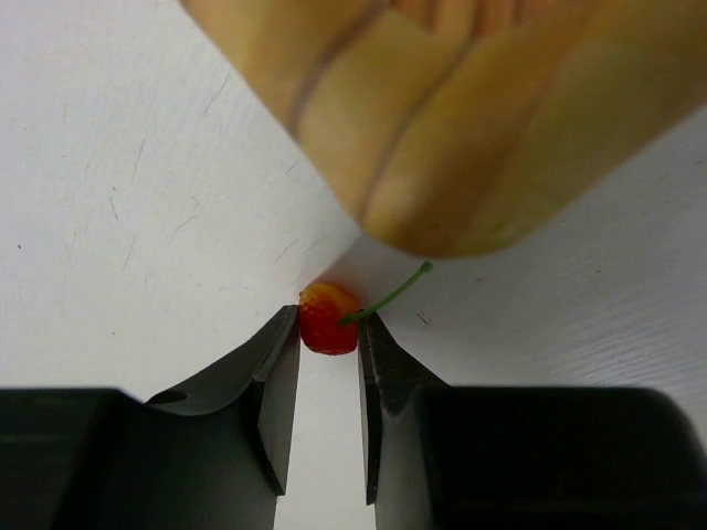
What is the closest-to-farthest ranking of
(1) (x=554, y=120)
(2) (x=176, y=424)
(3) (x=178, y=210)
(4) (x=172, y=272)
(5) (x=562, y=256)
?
(2) (x=176, y=424) < (1) (x=554, y=120) < (5) (x=562, y=256) < (3) (x=178, y=210) < (4) (x=172, y=272)

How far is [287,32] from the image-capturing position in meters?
0.088

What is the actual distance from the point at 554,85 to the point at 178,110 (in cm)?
9.1

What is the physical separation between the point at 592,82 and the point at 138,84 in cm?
10.7

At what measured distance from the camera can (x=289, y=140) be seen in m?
0.111

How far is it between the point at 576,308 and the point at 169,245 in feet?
0.443

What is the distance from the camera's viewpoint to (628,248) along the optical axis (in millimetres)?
103

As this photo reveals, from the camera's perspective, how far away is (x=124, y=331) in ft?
0.719

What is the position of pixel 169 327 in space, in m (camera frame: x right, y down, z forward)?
(-0.081, 0.027, 0.200)

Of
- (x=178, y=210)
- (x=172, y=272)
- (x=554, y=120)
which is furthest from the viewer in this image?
(x=172, y=272)

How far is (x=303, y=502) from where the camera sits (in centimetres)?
33.6

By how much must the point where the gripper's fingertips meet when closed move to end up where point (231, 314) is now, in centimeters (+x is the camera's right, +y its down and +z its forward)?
(-4.1, 0.2, 2.7)

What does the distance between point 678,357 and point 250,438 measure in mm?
121

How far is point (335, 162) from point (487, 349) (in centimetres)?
8.1

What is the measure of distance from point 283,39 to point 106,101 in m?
0.062

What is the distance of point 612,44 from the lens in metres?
0.076

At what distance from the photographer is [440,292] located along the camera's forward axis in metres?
0.132

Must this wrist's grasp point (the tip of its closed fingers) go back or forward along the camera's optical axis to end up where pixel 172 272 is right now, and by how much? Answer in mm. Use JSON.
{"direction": "forward", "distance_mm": 19}

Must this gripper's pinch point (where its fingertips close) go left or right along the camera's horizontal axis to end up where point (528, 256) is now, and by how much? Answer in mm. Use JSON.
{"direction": "right", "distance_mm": 53}

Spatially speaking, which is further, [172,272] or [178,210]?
[172,272]

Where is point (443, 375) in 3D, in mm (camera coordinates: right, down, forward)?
(37, 40, 162)

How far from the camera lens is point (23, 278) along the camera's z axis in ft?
0.698

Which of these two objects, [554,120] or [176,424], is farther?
[554,120]

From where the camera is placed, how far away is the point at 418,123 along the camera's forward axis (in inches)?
3.69

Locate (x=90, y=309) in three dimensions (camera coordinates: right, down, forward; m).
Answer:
(-0.127, 0.020, 0.214)

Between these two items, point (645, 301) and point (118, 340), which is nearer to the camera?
point (645, 301)

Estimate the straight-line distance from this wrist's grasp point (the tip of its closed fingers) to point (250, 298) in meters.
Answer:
0.035
